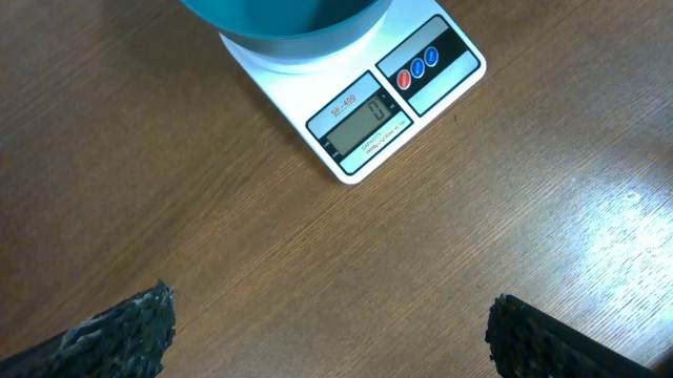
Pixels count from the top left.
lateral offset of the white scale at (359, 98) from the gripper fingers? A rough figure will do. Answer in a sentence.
To line the gripper up with the white scale at (359, 98), it needs to move 2 centimetres right.
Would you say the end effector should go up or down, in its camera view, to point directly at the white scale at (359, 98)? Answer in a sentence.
Per the wrist feed, pointing the jaws at the white scale at (359, 98) needs a move up.
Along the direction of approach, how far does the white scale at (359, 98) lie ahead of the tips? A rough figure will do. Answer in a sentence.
Measured along the approach axis, the fingertips are short of the white scale at (359, 98) by 20 centimetres.
